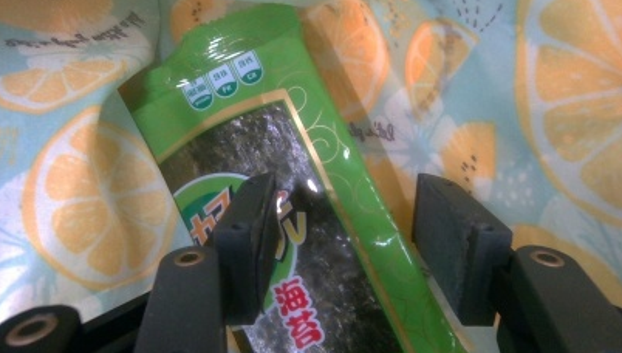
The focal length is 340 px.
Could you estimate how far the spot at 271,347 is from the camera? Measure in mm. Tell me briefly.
The camera is 103 millimeters from the spot at 271,347.

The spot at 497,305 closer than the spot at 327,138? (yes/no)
yes

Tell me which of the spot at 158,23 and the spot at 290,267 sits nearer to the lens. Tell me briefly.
The spot at 290,267.

